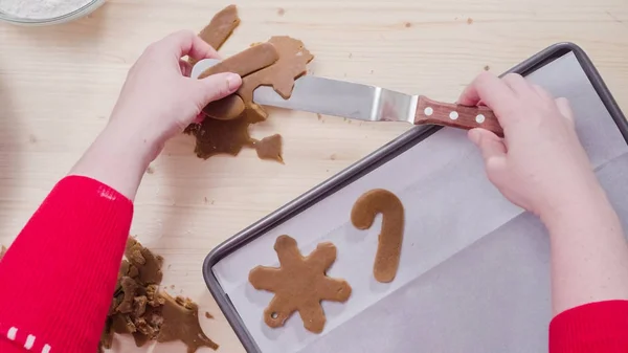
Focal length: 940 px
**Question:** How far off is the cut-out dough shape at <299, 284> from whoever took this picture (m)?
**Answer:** ~0.957 meters

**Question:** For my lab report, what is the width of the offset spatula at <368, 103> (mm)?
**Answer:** ~34 millimeters

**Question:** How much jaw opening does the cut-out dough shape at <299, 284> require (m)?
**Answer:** ~0.092 meters

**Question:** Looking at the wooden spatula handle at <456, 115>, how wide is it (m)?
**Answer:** ~0.022 meters

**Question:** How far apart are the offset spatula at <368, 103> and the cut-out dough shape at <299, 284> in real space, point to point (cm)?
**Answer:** ~19.6 centimeters

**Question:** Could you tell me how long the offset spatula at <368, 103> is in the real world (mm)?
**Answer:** ~312 millimeters

